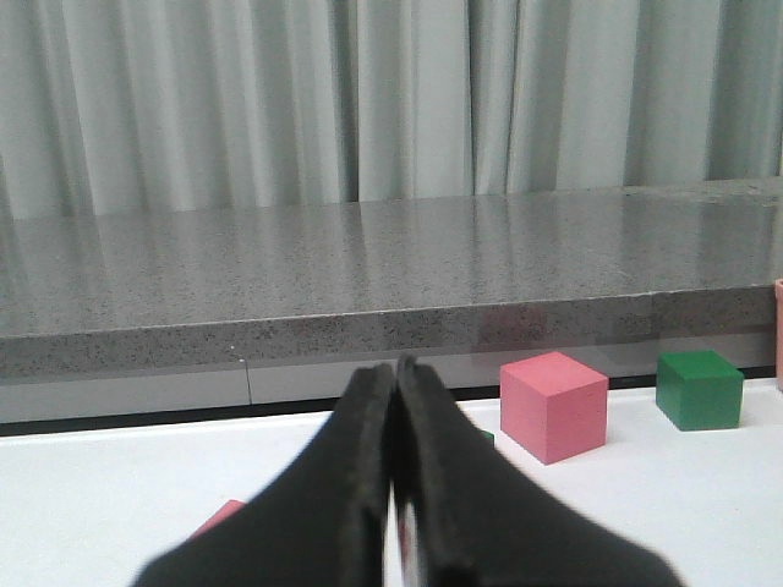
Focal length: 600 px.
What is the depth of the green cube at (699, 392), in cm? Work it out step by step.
Actual size ≈ 6.7 cm
Edge pixels: (699, 351), (699, 429)
Size in pixels = 429 - 351 = 78 px
Distance from the camera = focal length × actual size / size in pixels = 600 × 6.7 / 78 = 51.5 cm
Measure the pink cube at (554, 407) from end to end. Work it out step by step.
Actual size ≈ 9.2 cm
Edge pixels: (554, 352), (554, 461)
Size in pixels = 461 - 352 = 109 px
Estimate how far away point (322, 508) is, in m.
0.069
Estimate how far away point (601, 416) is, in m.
0.481
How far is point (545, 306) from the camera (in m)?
0.544
